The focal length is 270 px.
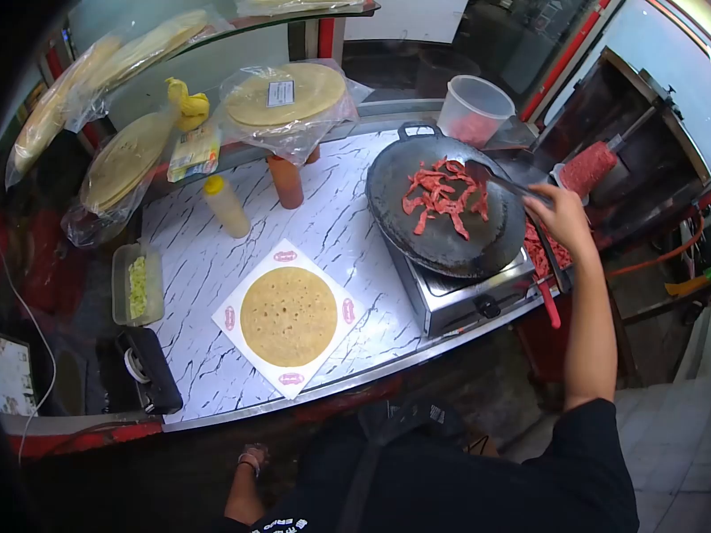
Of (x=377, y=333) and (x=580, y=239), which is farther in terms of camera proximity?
(x=377, y=333)

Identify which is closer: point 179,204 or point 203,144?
point 203,144

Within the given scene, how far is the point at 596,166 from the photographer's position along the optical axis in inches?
16.42

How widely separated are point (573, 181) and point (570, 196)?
0.31 m

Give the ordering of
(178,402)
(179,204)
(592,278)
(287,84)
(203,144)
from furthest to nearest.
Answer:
(179,204) → (178,402) → (287,84) → (203,144) → (592,278)

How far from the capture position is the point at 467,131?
709 mm

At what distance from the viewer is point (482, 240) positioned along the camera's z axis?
47.8cm

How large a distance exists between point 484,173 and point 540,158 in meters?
0.73

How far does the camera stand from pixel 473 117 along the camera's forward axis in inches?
27.57

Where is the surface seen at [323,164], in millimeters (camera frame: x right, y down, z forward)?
(-91, -272, 695)

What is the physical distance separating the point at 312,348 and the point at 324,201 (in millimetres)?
345

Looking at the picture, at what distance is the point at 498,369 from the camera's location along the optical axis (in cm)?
149.6

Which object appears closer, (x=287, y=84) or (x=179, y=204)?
(x=287, y=84)

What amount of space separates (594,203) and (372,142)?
27.76 inches

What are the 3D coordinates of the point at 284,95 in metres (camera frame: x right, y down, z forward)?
(-0.136, -0.304, 0.408)

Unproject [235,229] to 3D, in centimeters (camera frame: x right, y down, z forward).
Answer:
(-26.8, -8.2, 56.3)

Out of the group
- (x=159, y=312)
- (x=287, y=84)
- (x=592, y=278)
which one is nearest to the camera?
(x=592, y=278)

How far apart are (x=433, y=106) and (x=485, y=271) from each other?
711 millimetres

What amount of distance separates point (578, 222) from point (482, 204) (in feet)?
0.72

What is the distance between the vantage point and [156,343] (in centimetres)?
50.5

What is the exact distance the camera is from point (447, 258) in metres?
0.45

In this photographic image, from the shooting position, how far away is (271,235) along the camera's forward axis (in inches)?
24.47

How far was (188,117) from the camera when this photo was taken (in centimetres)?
36.8
